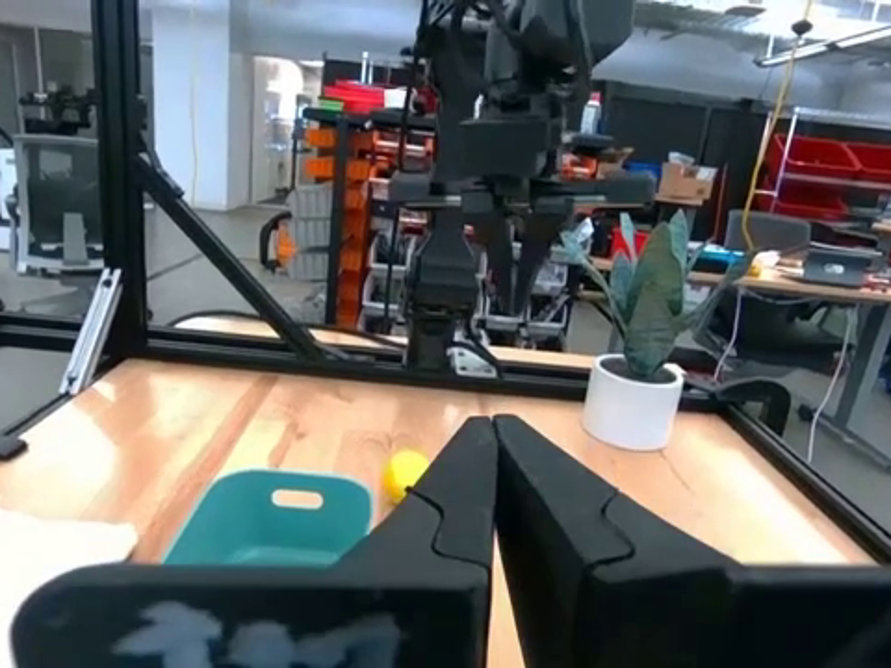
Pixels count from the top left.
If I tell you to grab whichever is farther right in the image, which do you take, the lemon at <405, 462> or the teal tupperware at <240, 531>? The lemon.
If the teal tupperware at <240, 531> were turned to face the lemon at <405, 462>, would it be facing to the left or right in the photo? Right.
